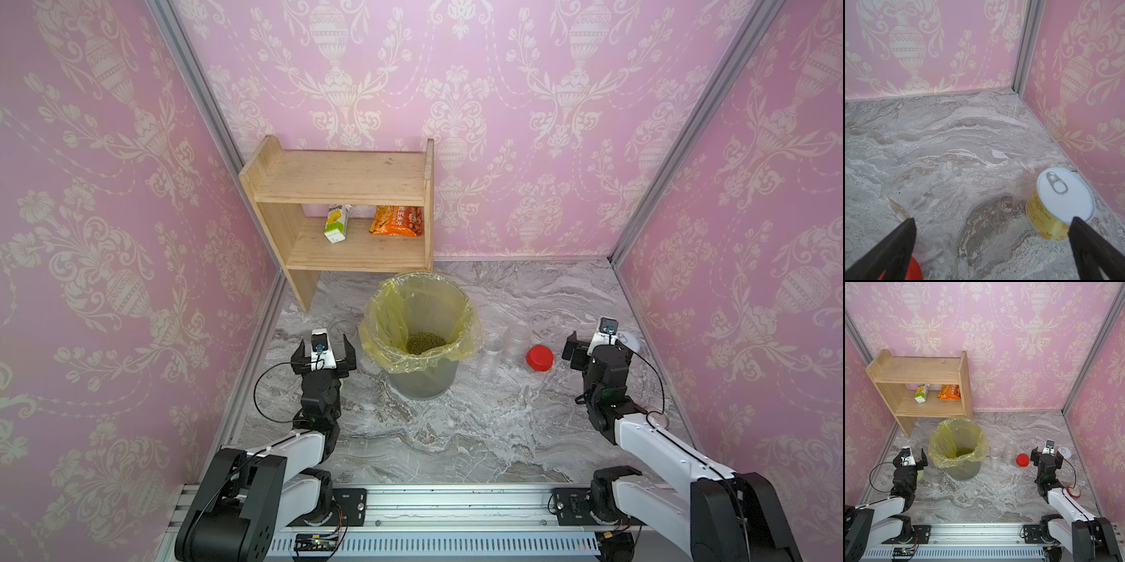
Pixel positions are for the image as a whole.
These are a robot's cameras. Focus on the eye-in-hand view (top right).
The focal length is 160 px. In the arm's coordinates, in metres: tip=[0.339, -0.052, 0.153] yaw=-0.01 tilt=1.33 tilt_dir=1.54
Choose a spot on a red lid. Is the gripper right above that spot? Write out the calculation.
Red lid: at (913, 269)
Going straight down, the gripper lands at: (981, 279)
Gap right in the picture ≈ -0.075 m
Gap up in the picture ≈ 0.002 m
Picture right, in the arm's axes = (cos(yaw), sin(yaw)) = (cos(-0.01), sin(-0.01)) = (1.000, -0.010)
Picture up, in the arm's axes = (-sin(yaw), cos(yaw)) = (0.010, 1.000)
Move = gap right × picture right + gap up × picture up = -0.075 × (1.000, -0.010) + 0.002 × (0.010, 1.000) = (-0.075, 0.003) m
Goal = tip + move = (0.339, -0.052) + (-0.075, 0.003) = (0.264, -0.049) m
Distance to move = √((-0.075)² + 0.003²) = 0.075 m
Lined up (within 0.02 m)? 0.075 ≥ 0.02, so no
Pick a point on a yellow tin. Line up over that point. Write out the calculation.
Yellow tin: at (1060, 206)
Going straight down, the gripper lands at: (981, 279)
Gap right in the picture ≈ 0.091 m
Gap up in the picture ≈ 0.057 m
Picture right, in the arm's axes = (cos(yaw), sin(yaw)) = (cos(-0.01), sin(-0.01)) = (1.000, -0.010)
Picture up, in the arm's axes = (-sin(yaw), cos(yaw)) = (0.010, 1.000)
Move = gap right × picture right + gap up × picture up = 0.091 × (1.000, -0.010) + 0.057 × (0.010, 1.000) = (0.092, 0.056) m
Goal = tip + move = (0.339, -0.052) + (0.092, 0.056) = (0.431, 0.004) m
Distance to move = √(0.092² + 0.056²) = 0.108 m
Lined up already (within 0.02 m)? 0.108 ≥ 0.02, so no
